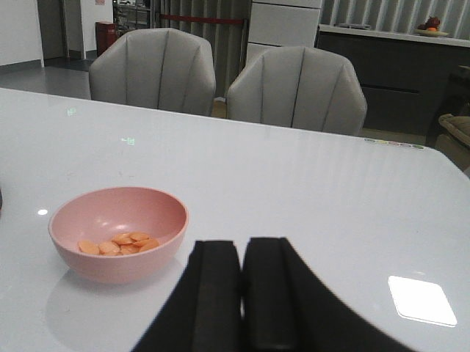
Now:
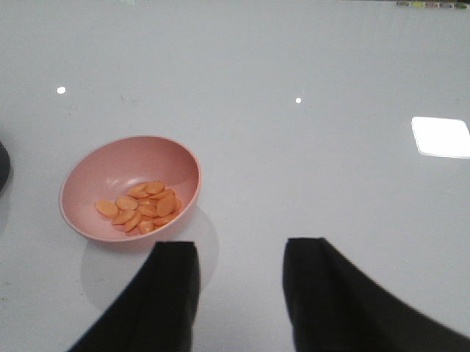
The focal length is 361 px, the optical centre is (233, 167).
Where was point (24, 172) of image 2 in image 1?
[13, 216]
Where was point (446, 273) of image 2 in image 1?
[418, 339]
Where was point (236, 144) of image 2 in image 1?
[220, 216]
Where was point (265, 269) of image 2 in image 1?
hidden
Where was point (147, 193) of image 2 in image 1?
[132, 240]
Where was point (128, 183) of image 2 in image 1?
[114, 229]
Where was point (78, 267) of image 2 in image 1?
[46, 298]
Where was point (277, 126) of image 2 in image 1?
[260, 207]
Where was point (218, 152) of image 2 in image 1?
[203, 220]
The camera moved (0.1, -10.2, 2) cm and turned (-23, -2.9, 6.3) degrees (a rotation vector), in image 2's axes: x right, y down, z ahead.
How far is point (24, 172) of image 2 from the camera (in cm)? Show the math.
Same point in image 1: (13, 216)
Lens distortion: small
Corrected for the turn = (13, 216) rotated by (23, 2.9, -6.3) degrees = (33, 93)
Disparity in y = 93 - 172 = -79 px
Pixels from centre = 93 - 167 = -74 px
Depth = (focal length * move down - pixels from centre * move ahead) / disparity = (361 * (-10.2) - (-74) * 2) / (-79) = (-3682.2 - (-148)) / (-79) = -3534.2 / (-79) = 44.7 cm
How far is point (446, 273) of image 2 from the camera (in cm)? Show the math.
Same point in image 1: (418, 339)
Lens distortion: small
Corrected for the turn = (418, 339) rotated by (23, 2.9, -6.3) degrees = (433, 165)
Disparity in y = 165 - 273 = -108 px
Pixels from centre = 165 - 167 = -2 px
Depth = (focal length * move down - pixels from centre * move ahead) / disparity = (361 * (-10.2) - (-2) * 2) / (-108) = (-3682.2 - (-4)) / (-108) = -3678.2 / (-108) = 34.1 cm
